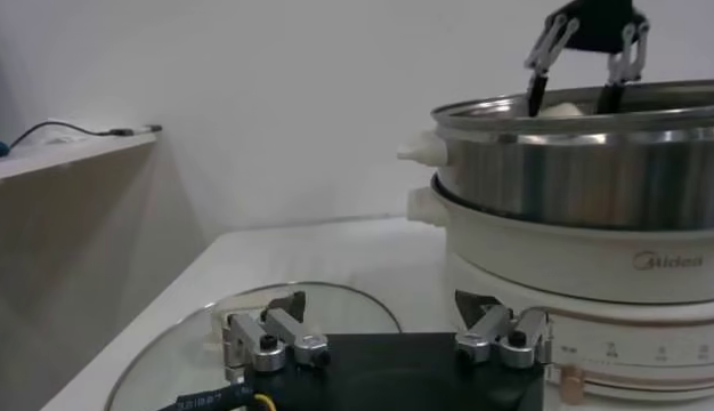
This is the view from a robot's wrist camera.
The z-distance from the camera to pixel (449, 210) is 33.5 cm.
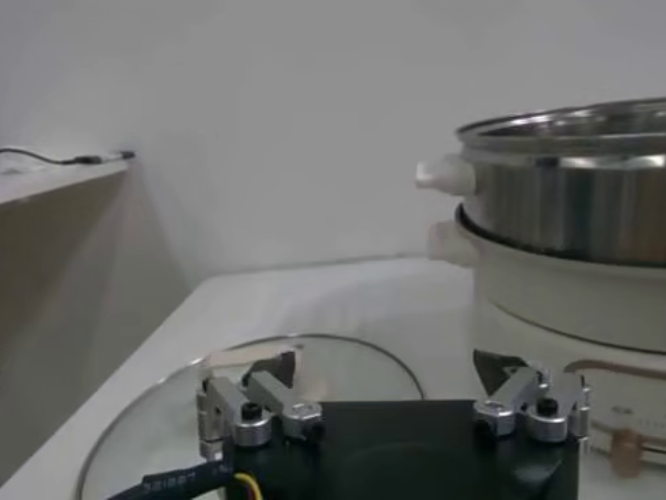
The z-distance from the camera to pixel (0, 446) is 95.4 cm.
